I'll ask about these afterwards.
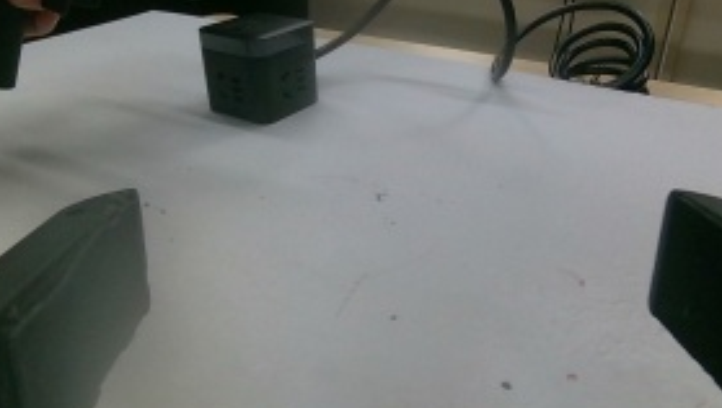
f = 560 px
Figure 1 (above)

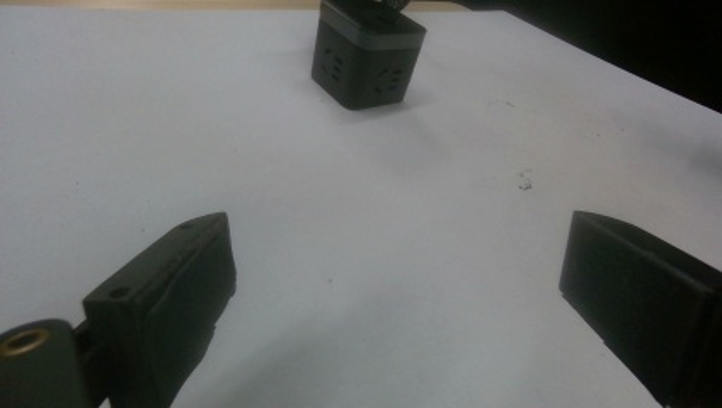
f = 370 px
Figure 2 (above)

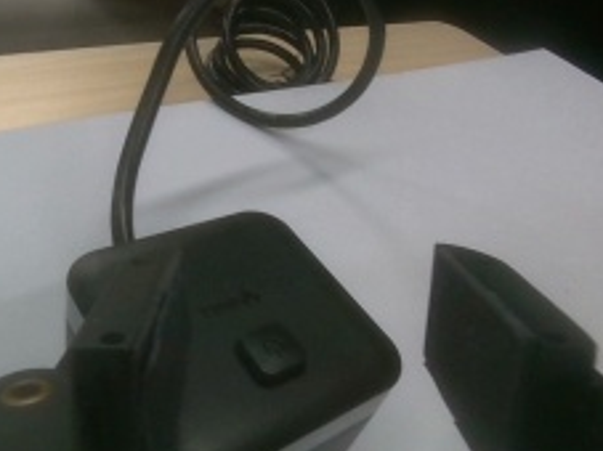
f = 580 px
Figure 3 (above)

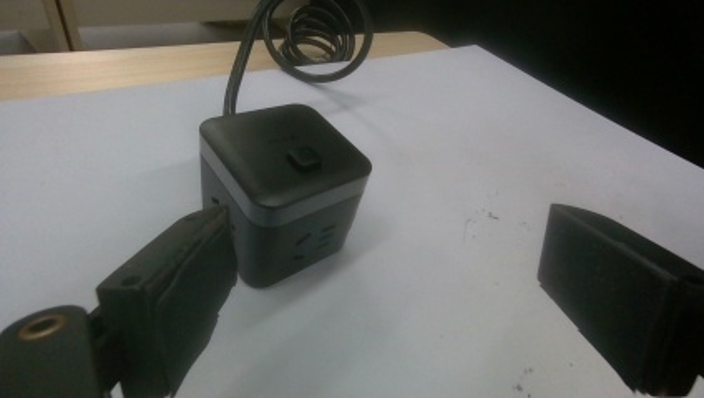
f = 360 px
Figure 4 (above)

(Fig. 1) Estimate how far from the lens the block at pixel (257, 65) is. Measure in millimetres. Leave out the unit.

343

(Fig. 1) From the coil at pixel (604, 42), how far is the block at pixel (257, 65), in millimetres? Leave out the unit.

294

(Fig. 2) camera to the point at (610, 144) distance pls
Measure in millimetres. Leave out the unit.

338

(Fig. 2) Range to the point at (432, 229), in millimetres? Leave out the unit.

200

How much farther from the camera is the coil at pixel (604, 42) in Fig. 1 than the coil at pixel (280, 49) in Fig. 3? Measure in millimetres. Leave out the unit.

68

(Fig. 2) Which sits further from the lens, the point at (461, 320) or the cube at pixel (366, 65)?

cube at pixel (366, 65)

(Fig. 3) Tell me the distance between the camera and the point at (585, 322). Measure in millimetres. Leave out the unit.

254

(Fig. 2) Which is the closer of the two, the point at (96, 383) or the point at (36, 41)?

point at (96, 383)

